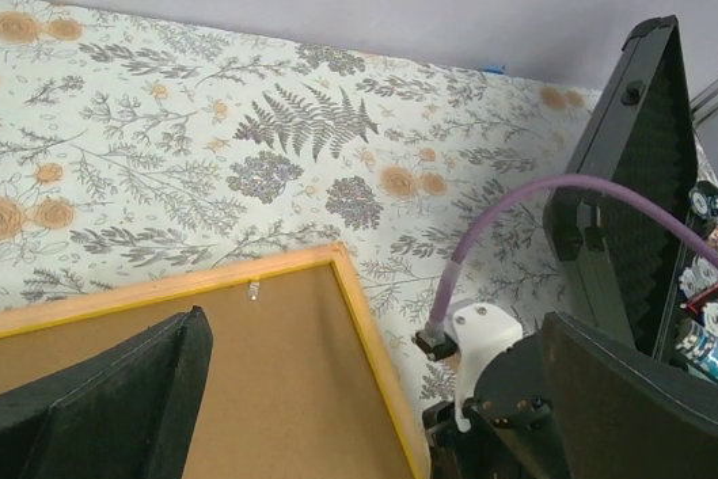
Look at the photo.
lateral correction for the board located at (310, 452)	left
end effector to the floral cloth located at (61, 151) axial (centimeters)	29.5
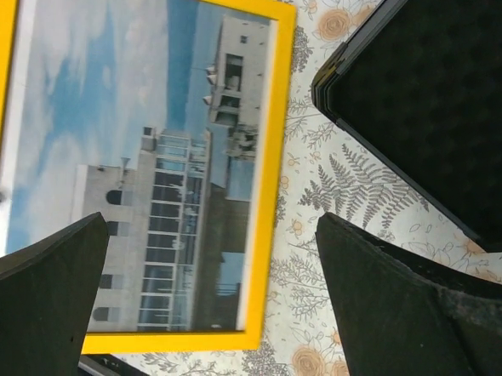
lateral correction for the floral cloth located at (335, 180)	right
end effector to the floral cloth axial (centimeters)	19.2
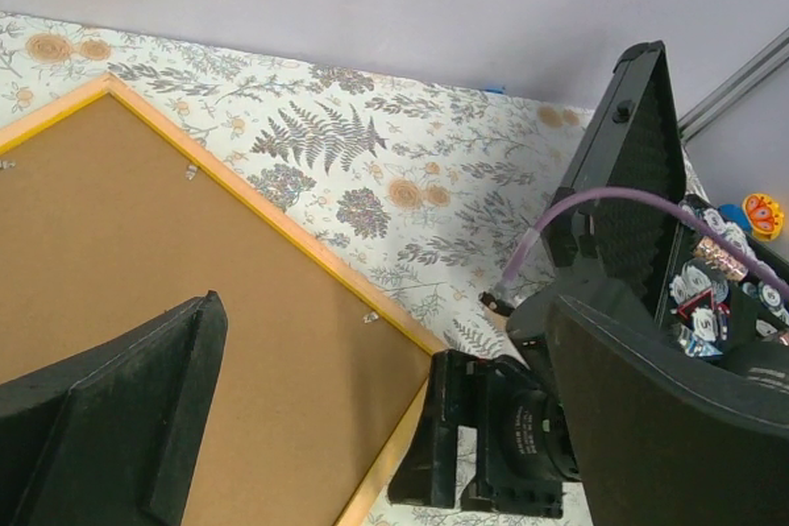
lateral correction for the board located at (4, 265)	left
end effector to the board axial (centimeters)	18.1
